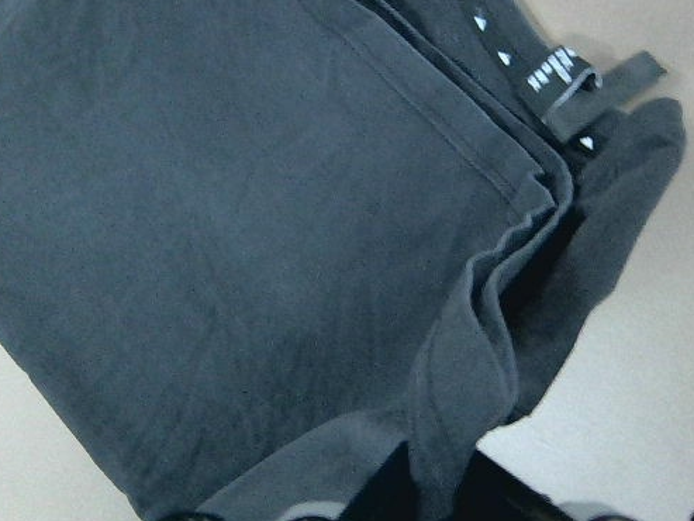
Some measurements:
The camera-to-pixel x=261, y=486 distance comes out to 17 centimetres.
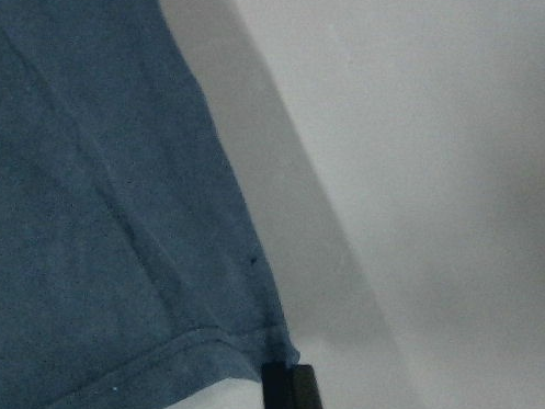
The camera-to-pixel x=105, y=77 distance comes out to 17 centimetres.
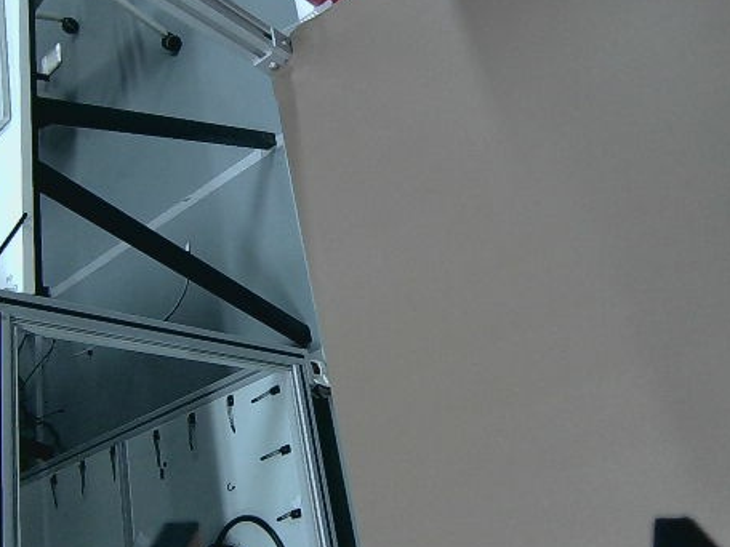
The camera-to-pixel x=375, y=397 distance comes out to 60 centimetres.
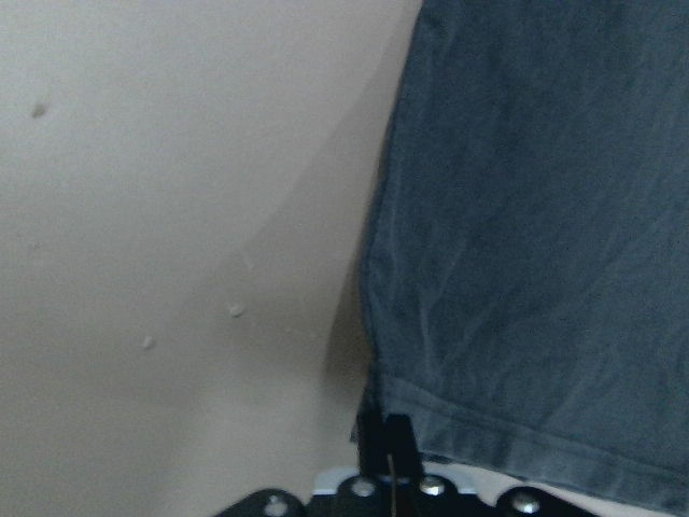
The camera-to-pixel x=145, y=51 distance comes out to 15 centimetres.
